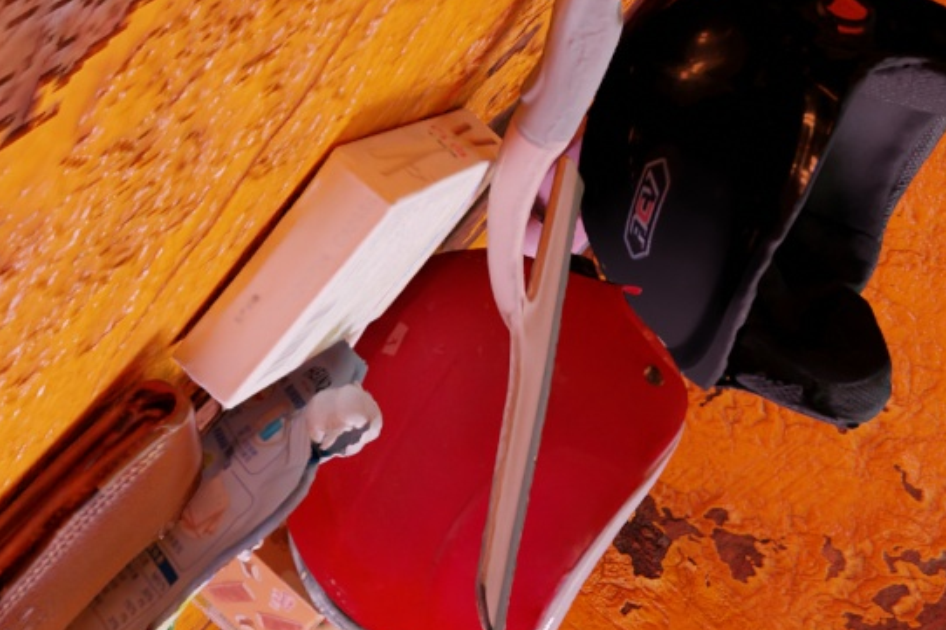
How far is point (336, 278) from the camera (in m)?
0.52
